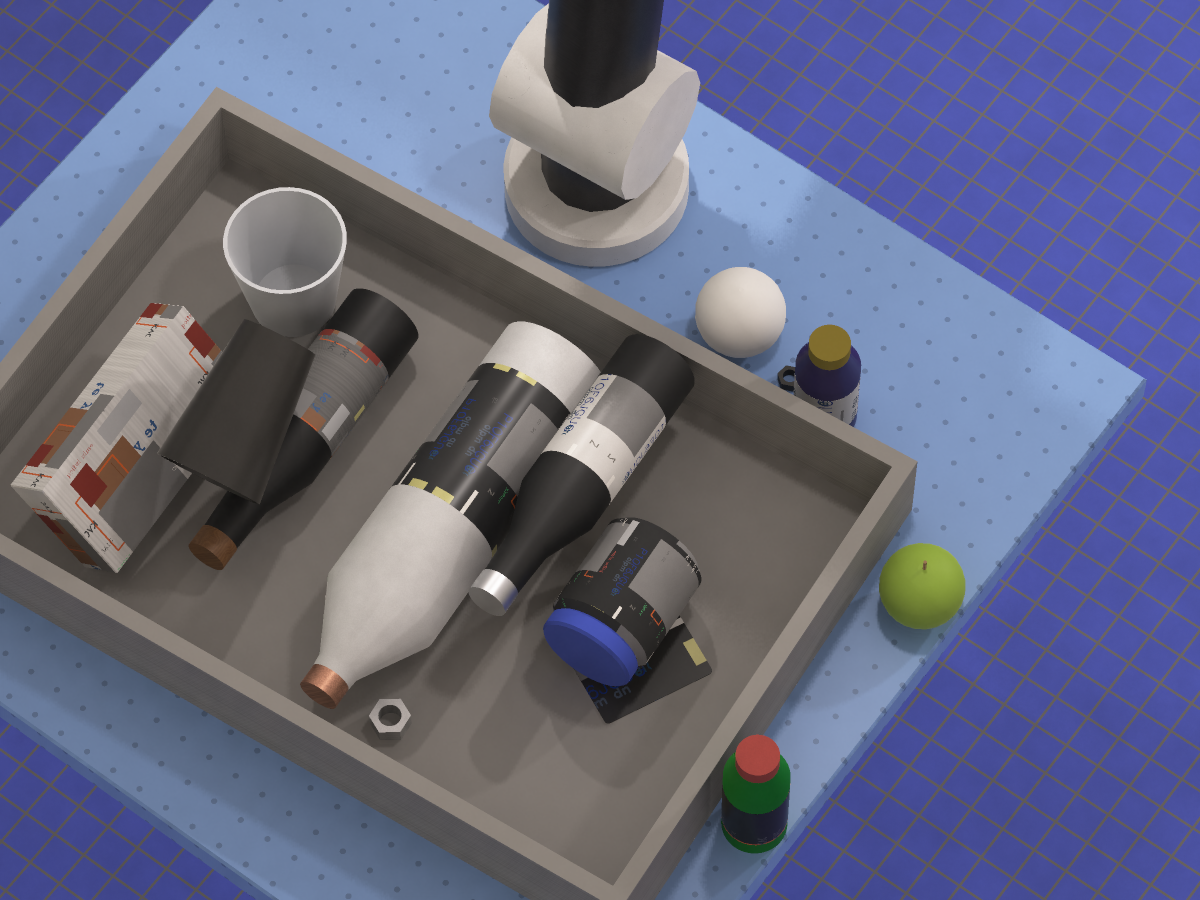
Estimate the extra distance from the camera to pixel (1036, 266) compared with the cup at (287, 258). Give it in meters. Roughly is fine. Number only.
0.7
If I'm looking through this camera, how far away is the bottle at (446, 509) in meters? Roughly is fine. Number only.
3.0
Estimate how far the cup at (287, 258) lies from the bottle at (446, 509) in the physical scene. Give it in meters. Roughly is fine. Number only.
0.3
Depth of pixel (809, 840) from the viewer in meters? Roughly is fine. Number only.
3.7
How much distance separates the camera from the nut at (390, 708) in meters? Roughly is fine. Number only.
3.1
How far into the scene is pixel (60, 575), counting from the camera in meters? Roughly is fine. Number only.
3.0
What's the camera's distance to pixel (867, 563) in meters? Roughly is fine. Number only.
3.1
